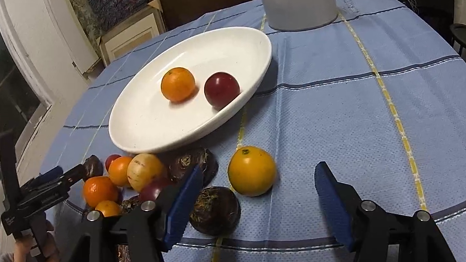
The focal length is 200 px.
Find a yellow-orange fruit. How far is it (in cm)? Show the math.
Pixel: (252, 171)
Edges: (244, 195), (260, 148)
Size in pixels = sqrt((260 - 244)^2 + (195 - 148)^2) = 50 px
Real size ≈ 3.7 cm
Depth = focal length * real size / size in pixels = 200 * 3.7 / 50 = 14.8 cm
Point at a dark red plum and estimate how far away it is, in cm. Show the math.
Pixel: (222, 88)
Edges: (207, 100), (234, 77)
Size in pixels = sqrt((234 - 207)^2 + (100 - 77)^2) = 35 px
Real size ≈ 3.8 cm
Depth = focal length * real size / size in pixels = 200 * 3.8 / 35 = 21.7 cm
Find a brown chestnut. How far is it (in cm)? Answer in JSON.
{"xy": [215, 210], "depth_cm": 12.9}
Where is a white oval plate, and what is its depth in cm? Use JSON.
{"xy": [152, 132], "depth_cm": 23.5}
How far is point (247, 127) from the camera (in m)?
0.210
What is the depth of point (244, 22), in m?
0.423
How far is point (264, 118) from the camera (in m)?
0.210
